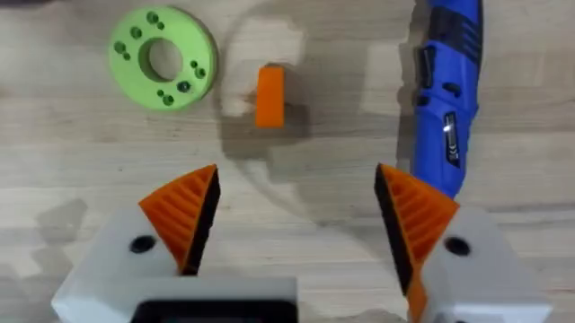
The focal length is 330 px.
> how far away is the small orange block @ (x=270, y=96) from the camera in this shot
240mm
> How far apart, point to point, are the small orange block @ (x=270, y=96) and the blue screwdriver @ (x=446, y=100)?
151mm
> Tell me how far into the scene the blue screwdriver @ (x=446, y=100) sits, measured from the camera.
277mm
> What depth would a depth sensor at the camera report for point (x=403, y=305)?
388mm
> Distance of point (x=475, y=150) from the lens?
333mm
> What distance separates point (x=334, y=234) from the camera?
357mm
> Give an estimate of the distance between point (x=139, y=170) and point (x=91, y=191).
57mm
> What is the true 3D distance from point (x=403, y=305) to point (x=475, y=150)?
198mm
